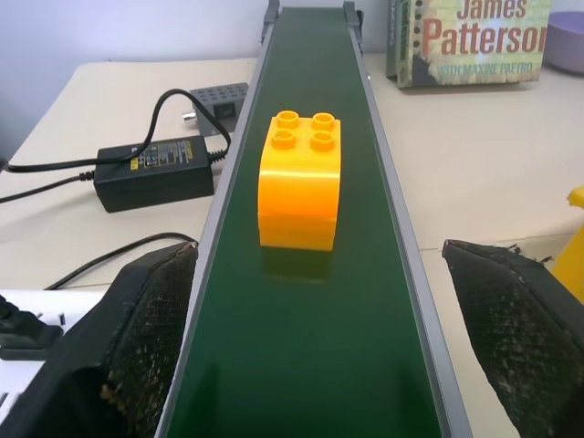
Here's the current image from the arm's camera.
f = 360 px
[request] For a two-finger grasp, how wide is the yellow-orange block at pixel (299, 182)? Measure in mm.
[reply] 29 mm.
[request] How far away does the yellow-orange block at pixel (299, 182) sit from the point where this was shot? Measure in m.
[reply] 0.129 m.
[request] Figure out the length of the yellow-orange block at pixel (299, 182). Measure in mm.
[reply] 55 mm.
